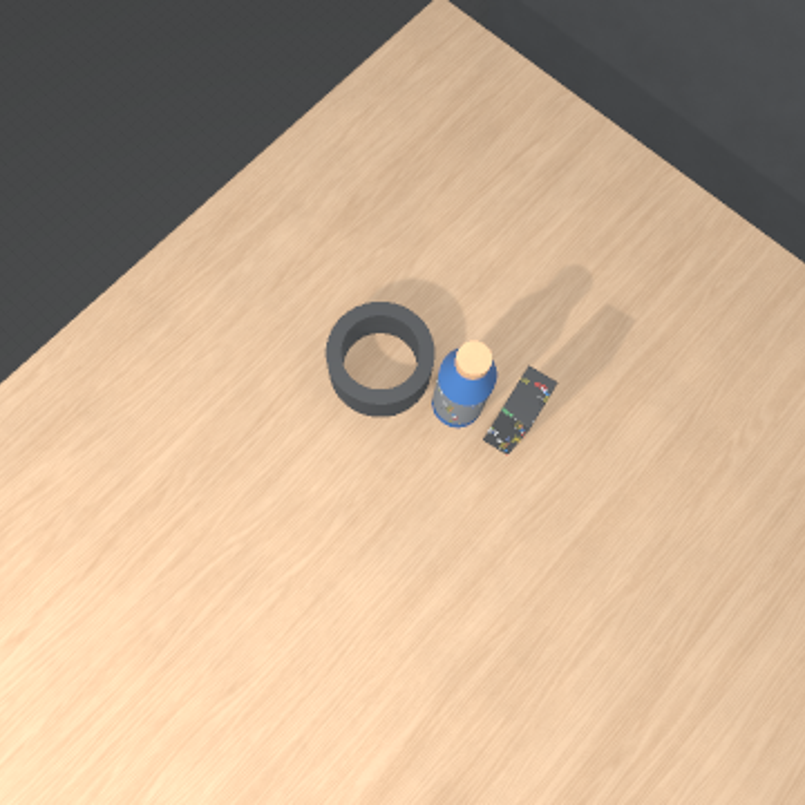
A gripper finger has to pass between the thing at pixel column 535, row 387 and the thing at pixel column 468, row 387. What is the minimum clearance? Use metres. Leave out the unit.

0.015

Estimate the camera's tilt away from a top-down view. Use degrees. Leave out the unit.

16

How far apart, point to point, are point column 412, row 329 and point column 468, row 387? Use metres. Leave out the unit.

0.111

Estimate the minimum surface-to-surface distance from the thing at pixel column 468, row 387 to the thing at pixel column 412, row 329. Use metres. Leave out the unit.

0.008

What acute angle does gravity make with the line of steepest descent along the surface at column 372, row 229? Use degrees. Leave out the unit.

90

